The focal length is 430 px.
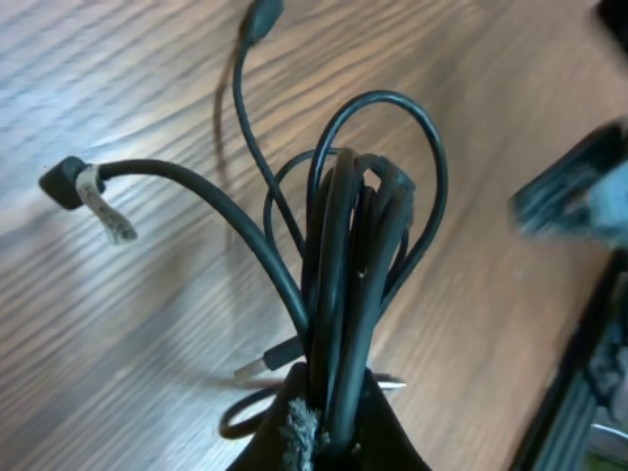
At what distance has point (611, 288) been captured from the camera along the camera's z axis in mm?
412

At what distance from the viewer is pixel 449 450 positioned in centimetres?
30.1

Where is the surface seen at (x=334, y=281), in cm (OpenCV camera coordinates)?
(0.4, 1.0, 8.8)

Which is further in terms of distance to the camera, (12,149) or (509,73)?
(509,73)

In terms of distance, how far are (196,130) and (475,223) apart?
218 mm

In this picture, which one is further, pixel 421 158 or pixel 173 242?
pixel 421 158

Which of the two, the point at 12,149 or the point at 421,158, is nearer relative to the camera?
the point at 12,149

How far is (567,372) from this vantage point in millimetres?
378

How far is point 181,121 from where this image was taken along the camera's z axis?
0.680 feet

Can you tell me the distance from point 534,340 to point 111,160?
0.35 m

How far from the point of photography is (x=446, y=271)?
0.30 meters

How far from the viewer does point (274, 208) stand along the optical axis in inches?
9.14

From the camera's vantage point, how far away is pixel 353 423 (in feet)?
0.23

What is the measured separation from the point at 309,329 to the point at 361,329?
12 mm

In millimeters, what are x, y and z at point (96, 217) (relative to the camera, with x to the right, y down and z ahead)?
(-93, -8, 187)

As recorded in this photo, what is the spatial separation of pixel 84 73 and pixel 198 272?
99 millimetres

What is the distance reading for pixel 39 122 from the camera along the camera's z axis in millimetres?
178

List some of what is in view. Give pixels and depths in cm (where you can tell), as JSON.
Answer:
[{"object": "silver-tipped plug", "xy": [263, 366], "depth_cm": 22.6}, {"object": "cables", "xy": [346, 249]}, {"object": "white tie", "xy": [84, 190]}]
